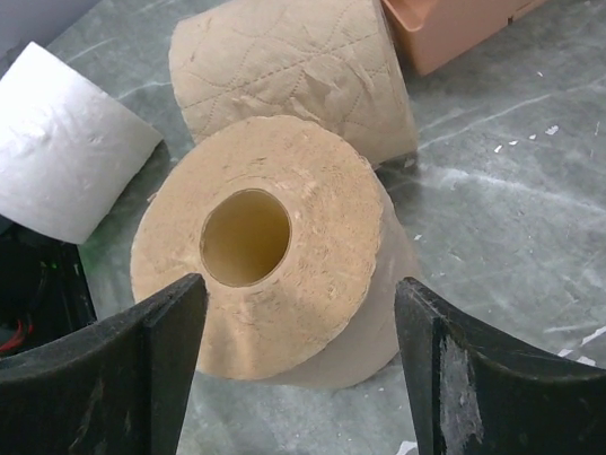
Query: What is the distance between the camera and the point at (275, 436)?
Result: 25.3 cm or so.
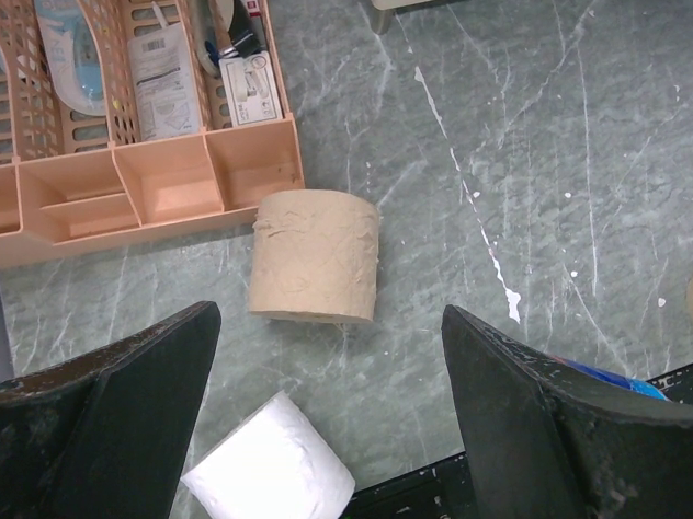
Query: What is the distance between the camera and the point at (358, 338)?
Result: 44.8 cm or so.
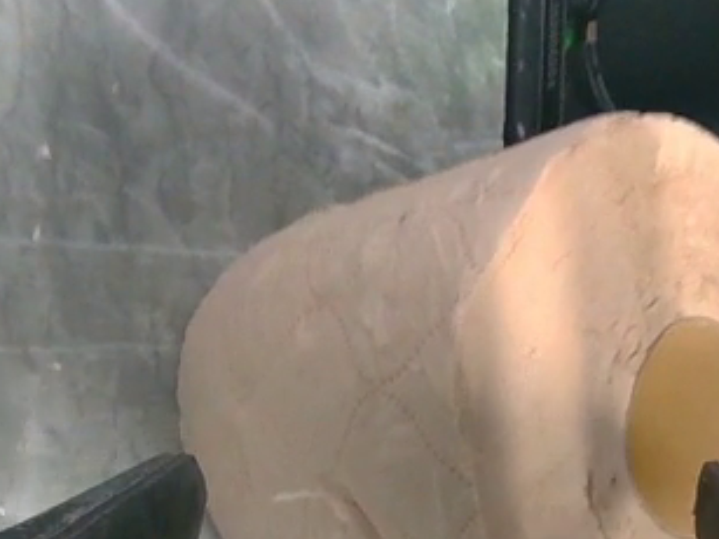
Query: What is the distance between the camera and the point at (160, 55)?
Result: 22.8 cm or so.
